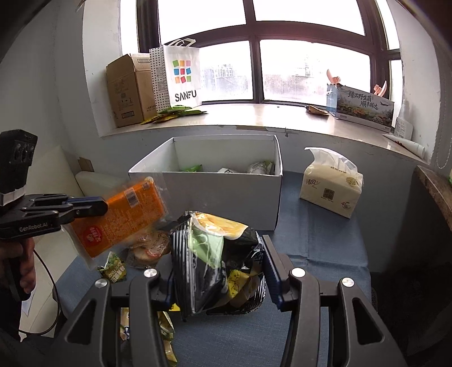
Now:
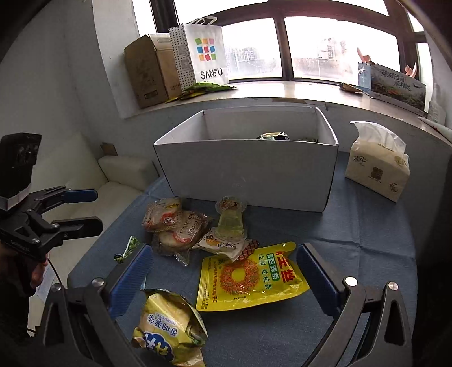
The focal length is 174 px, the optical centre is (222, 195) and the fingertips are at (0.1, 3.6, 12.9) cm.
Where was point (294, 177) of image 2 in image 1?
[245, 202]
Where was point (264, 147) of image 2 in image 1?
[222, 178]
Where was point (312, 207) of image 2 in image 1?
[263, 226]
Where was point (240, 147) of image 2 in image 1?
[202, 177]
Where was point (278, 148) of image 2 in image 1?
[233, 179]
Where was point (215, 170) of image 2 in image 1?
[179, 196]
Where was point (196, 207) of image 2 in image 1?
[164, 226]
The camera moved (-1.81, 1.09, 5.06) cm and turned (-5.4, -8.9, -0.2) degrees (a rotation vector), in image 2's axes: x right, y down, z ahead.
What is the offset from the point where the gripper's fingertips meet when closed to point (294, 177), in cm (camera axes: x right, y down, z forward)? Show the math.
Same point in image 1: (245, 202)
Lens distortion: too large to triangulate
Depth by eye ≈ 22.7 cm
Right of the camera ≈ 9.9 cm
Down from the camera ≈ -2.5 cm
From the fingertips = (right, down, depth) − fingertips = (9.9, -2.5, 22.7) − (0.1, 3.6, 12.9) = (9.8, -6.1, 9.8) cm
Would the fingertips close on that exact spot? no
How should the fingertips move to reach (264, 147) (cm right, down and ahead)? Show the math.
Same point in image 1: (222, 178)
Lens distortion: too large to triangulate
Depth by eye ≈ 21.4 cm
Right of the camera ≈ 5.4 cm
Down from the camera ≈ -6.2 cm
From the fingertips = (right, down, depth) − fingertips = (5.4, -6.2, 21.4) − (0.1, 3.6, 12.9) = (5.3, -9.8, 8.5) cm
Would the fingertips close on that exact spot? no
